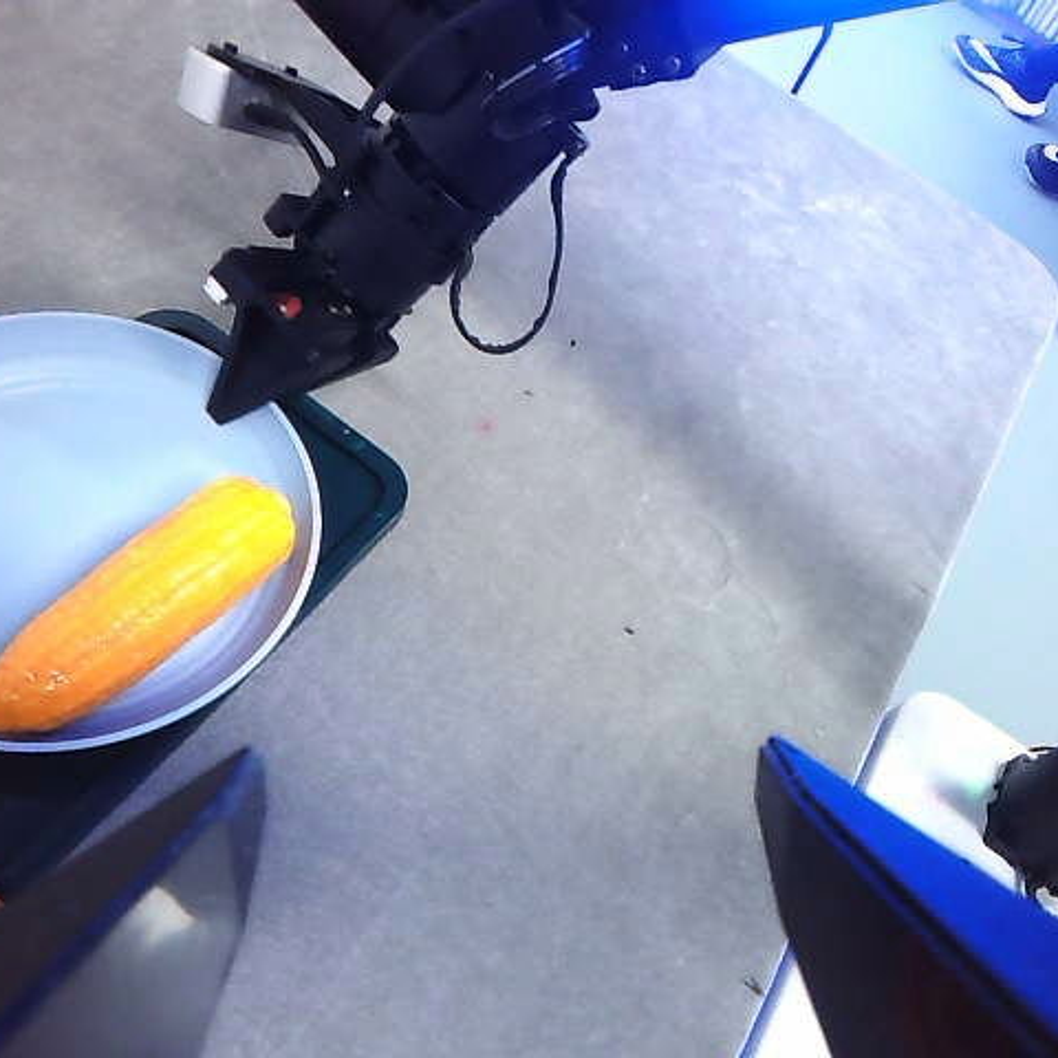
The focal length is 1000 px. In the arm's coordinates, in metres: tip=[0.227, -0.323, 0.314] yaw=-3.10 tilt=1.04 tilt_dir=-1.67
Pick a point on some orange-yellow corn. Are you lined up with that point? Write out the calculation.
Orange-yellow corn: at (148, 602)
Where the gripper would land if lowered straight down: below the image
Error right in the image ≈ -0.090 m
Error up in the image ≈ 0.168 m
Image right, in the arm's axes = (cos(yaw), sin(yaw)) = (cos(-3.10), sin(-3.10)) = (-0.999, -0.042)
Image up, in the arm's axes = (-sin(yaw), cos(yaw)) = (0.042, -0.999)
Move = error right * image right + error up * image up = -0.090 * (-0.999, -0.042) + 0.168 * (0.042, -0.999) = (0.097, -0.164) m
Goal = tip + move = (0.227, -0.323) + (0.097, -0.164) = (0.324, -0.487) m
Length of the move = sqrt(0.097^2 + (-0.164)^2) = 0.191 m
Lined up (within 0.02 m)? 0.191 >= 0.02, so no
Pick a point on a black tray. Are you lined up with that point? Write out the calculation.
Black tray: at (355, 472)
Where the gripper would land if lowered straight down: below the image
Error right in the image ≈ -0.016 m
Error up in the image ≈ 0.278 m
Image right, in the arm's axes = (cos(yaw), sin(yaw)) = (cos(-3.10), sin(-3.10)) = (-0.999, -0.042)
Image up, in the arm's axes = (-sin(yaw), cos(yaw)) = (0.042, -0.999)
Move = error right * image right + error up * image up = -0.016 * (-0.999, -0.042) + 0.278 * (0.042, -0.999) = (0.028, -0.277) m
Goal = tip + move = (0.227, -0.323) + (0.028, -0.277) = (0.255, -0.600) m
Length of the move = sqrt(0.028^2 + (-0.277)^2) = 0.278 m
Lined up (within 0.02 m)? 0.278 >= 0.02, so no
